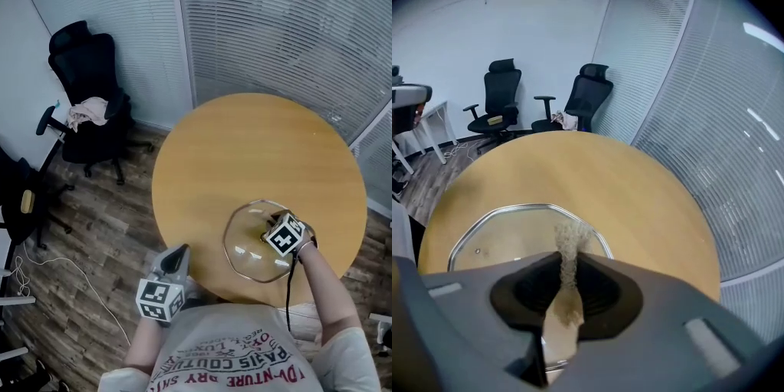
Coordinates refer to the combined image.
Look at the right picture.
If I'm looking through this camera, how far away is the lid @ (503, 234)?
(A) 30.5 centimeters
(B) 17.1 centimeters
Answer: (B)
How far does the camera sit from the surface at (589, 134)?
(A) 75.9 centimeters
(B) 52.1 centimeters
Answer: (B)
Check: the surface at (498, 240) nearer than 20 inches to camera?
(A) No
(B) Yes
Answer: (B)
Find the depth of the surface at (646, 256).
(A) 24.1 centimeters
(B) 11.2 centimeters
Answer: (A)
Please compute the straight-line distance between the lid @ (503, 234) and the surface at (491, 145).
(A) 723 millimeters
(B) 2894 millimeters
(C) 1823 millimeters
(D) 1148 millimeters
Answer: (C)
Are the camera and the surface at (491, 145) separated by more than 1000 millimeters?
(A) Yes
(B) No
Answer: (A)
